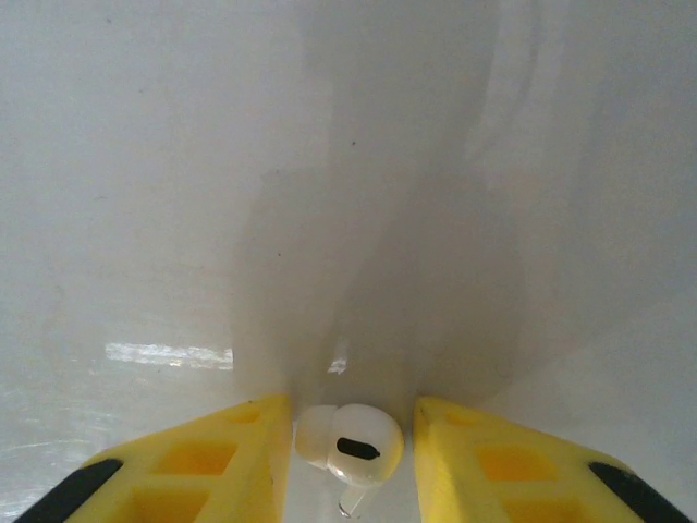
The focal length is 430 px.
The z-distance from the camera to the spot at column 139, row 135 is 2.8 in.
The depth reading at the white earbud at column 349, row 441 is 3.2 in.
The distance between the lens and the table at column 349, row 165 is 2.8 in.
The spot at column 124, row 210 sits 3.1 in from the camera.
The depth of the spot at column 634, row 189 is 2.7 in.
